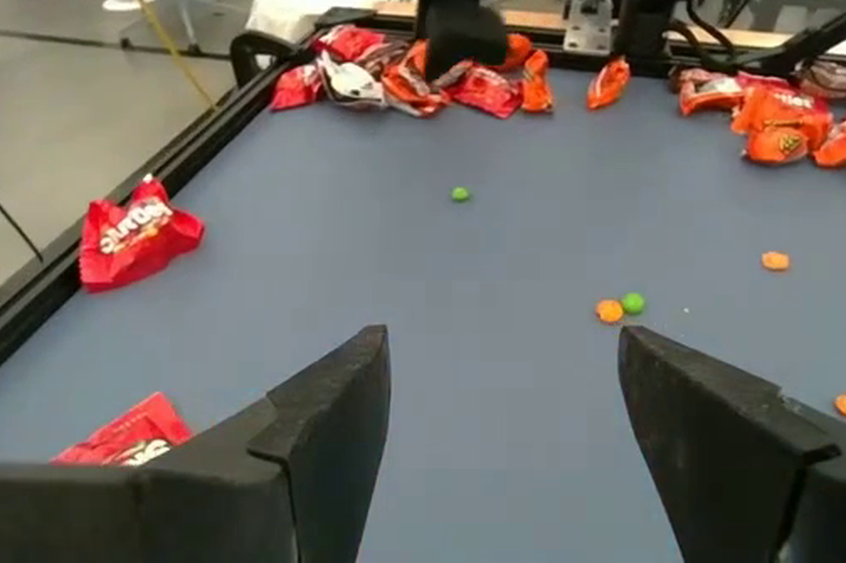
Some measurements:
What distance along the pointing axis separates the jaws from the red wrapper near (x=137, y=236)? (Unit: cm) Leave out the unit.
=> 24.2
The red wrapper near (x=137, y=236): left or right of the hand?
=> left
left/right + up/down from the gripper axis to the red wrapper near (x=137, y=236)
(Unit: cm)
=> 22.0 to the left, 4.7 down
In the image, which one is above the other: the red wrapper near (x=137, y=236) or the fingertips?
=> the red wrapper near (x=137, y=236)
